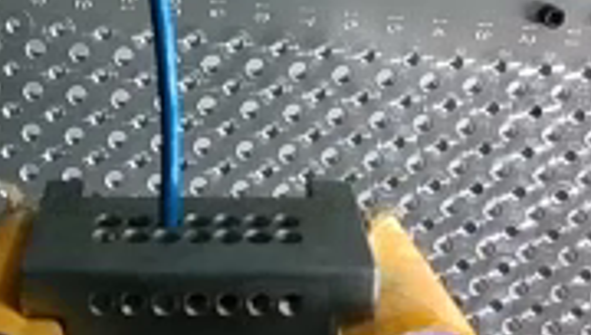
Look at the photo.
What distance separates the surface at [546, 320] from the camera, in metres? 0.511
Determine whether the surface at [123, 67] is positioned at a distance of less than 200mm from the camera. Nope.
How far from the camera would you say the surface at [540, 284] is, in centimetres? 50.3
